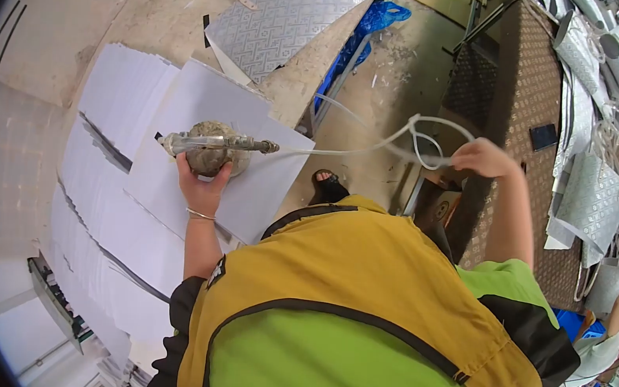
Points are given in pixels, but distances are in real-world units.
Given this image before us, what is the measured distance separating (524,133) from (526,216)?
0.43m

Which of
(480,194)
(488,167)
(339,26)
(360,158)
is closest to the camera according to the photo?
(488,167)

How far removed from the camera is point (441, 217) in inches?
38.10

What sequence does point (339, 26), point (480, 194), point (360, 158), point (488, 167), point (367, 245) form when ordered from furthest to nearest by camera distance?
1. point (360, 158)
2. point (480, 194)
3. point (339, 26)
4. point (488, 167)
5. point (367, 245)

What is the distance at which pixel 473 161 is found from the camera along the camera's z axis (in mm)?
367

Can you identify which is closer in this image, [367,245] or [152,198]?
[367,245]

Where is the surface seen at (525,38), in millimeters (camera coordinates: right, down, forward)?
(780, -559, 462)

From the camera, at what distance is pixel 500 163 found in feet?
1.05

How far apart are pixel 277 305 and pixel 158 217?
48.1cm

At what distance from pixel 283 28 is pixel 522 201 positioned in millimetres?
638

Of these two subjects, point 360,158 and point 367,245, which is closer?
point 367,245

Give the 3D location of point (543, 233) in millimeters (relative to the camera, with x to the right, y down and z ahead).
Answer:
(789, 155, 523)

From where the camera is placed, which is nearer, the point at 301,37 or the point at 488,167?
the point at 488,167

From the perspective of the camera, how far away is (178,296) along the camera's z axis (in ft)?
0.81

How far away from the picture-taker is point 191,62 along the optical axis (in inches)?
18.81

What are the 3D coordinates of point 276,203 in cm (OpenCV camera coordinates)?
(-7.0, 2.1, 51.6)

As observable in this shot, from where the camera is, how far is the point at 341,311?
181mm

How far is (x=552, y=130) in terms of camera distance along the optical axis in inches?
18.81

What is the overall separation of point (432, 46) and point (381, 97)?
54.4cm

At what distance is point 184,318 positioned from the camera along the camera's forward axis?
0.24m

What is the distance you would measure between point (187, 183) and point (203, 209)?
0.174 ft

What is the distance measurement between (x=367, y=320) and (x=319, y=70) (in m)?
0.52

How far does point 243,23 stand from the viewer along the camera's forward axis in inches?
19.56
